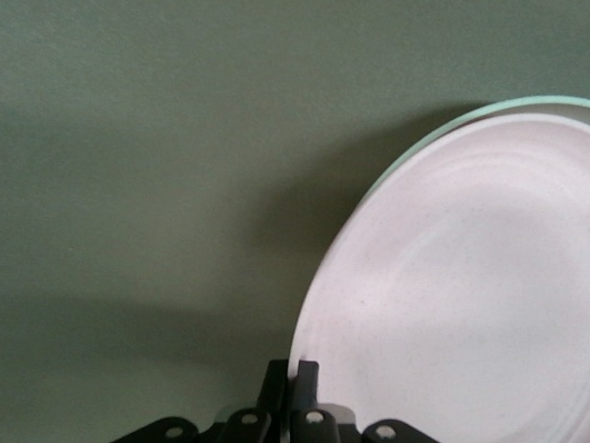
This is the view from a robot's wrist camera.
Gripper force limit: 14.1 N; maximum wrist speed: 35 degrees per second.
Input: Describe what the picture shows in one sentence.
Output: A black gripper is at the edge of a pale pink plate, with a pale green rim showing behind it, against a plain grey-green surface.
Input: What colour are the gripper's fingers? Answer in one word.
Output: Black
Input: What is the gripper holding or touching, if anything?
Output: The gripper's fingers are at the rim of the pale pink plate.
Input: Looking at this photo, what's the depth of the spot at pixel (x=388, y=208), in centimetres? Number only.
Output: 17.6
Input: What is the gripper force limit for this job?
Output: The gripper force limit is 14.1 N.
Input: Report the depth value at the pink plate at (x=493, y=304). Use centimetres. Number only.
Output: 19.8
